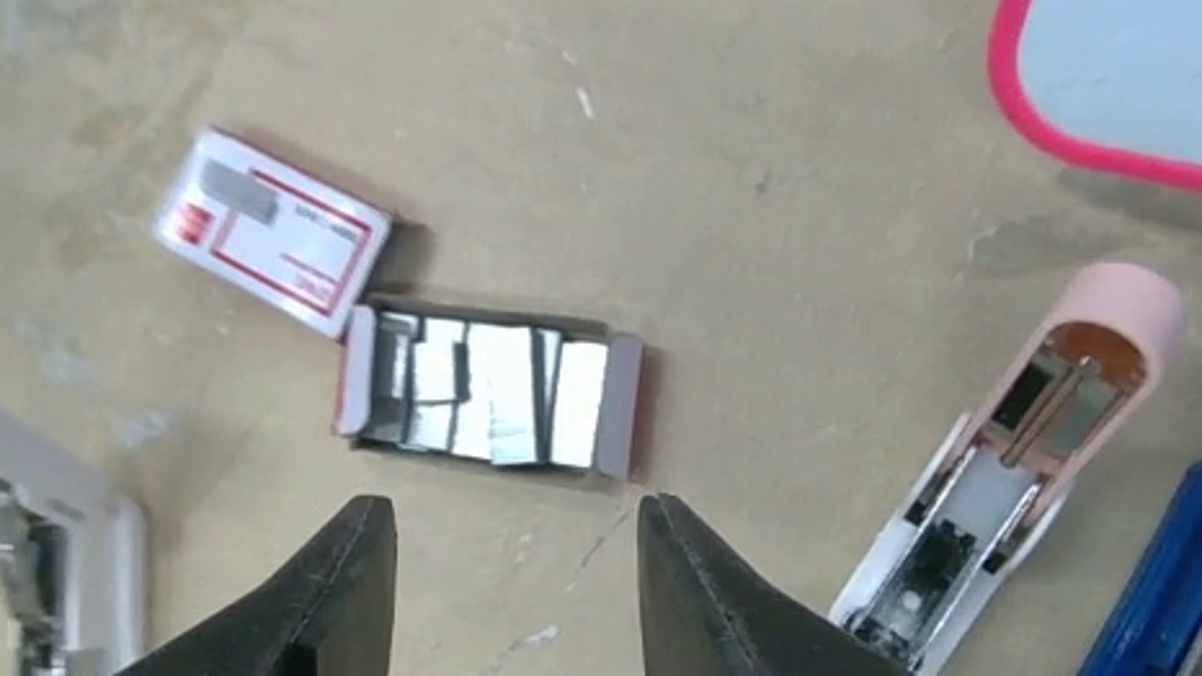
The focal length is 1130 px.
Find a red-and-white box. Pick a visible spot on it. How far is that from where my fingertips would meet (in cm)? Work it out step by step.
Where the fingertips would meet: pixel (514, 517), depth ≈ 15.0 cm
Red-and-white box: pixel (259, 218), depth ≈ 30.8 cm
Forward = object depth − fingertip depth = 30.8 − 15.0 = 15.8 cm
Right of the fingertips ≈ -7.2 cm
Down from the fingertips ≈ -6.6 cm
Straight-line distance = √(forward² + right² + down²) = √(15.8² + (-7.2)² + (-6.6)²) = 18.6 cm
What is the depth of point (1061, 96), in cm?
22.2
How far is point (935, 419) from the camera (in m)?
0.265
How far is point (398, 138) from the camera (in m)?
0.315
